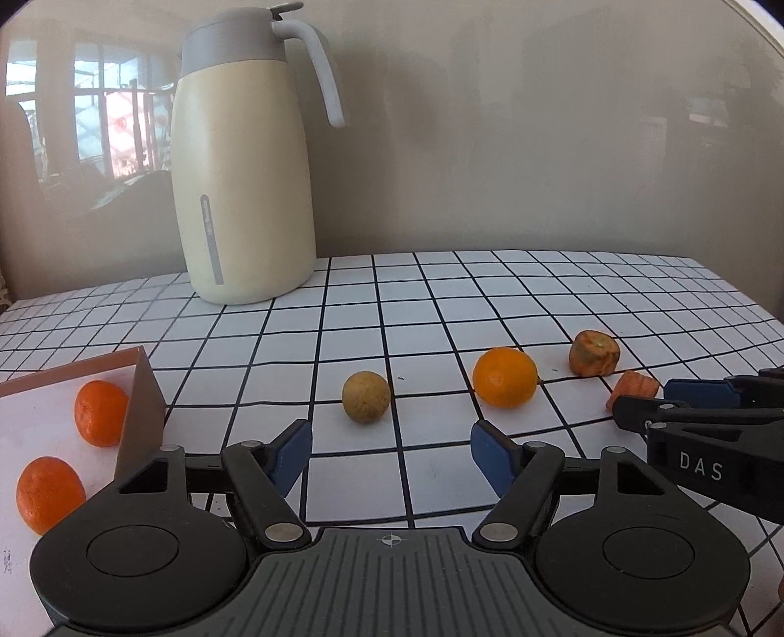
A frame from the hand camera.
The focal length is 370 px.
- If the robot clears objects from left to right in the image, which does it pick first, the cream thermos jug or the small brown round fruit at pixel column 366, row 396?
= the cream thermos jug
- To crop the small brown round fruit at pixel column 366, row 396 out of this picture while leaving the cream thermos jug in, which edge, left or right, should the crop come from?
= right
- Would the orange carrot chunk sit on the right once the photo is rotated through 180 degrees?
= no
